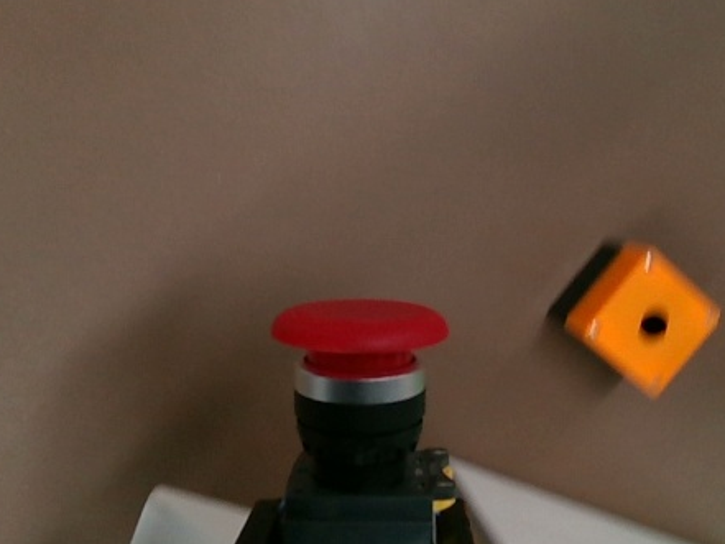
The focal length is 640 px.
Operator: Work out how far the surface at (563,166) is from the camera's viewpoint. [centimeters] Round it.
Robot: Relative to the camera, the surface at (563,166) sits at a depth of 46 centimeters.
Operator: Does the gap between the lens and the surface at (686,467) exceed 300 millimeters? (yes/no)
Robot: Yes.
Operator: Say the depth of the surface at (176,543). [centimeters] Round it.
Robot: From the lens, the surface at (176,543) is about 30 centimeters away.
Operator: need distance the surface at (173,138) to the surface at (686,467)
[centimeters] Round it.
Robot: The actual distance between the surface at (173,138) and the surface at (686,467) is close to 49 centimeters.
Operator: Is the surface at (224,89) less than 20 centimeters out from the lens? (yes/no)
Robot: No.
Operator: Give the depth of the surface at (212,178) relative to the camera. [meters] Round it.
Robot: The depth of the surface at (212,178) is 0.43 meters.
